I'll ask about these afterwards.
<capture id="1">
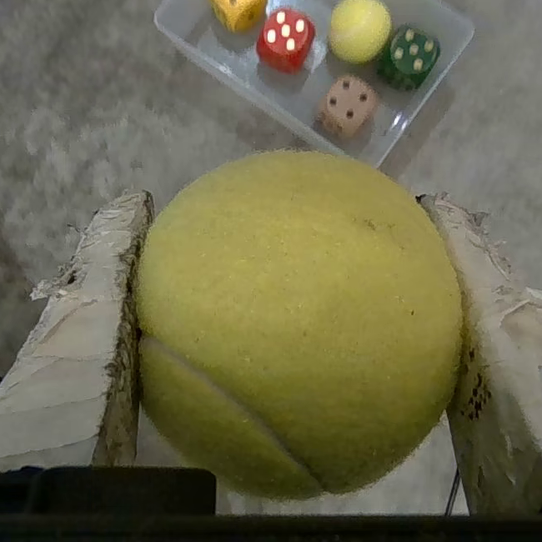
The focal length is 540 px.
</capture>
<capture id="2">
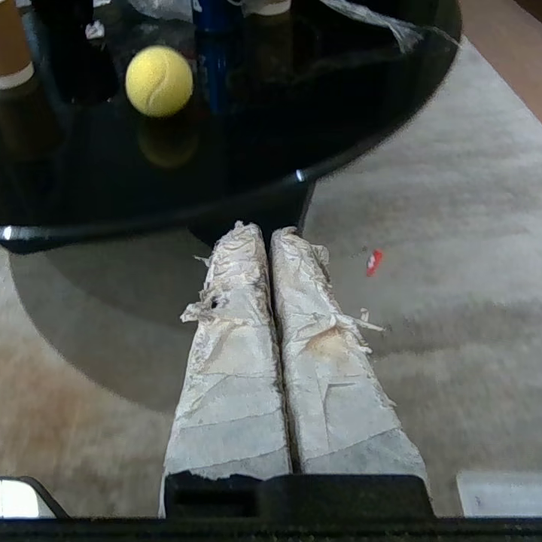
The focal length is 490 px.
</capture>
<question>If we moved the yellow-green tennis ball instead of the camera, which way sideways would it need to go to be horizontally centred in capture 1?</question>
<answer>left</answer>
